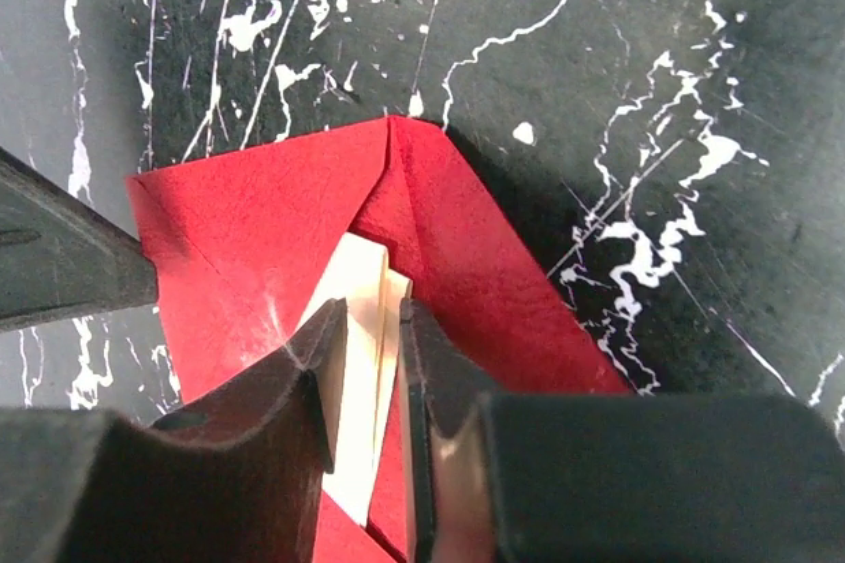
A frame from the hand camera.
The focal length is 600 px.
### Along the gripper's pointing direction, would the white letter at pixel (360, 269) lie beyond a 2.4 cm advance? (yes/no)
No

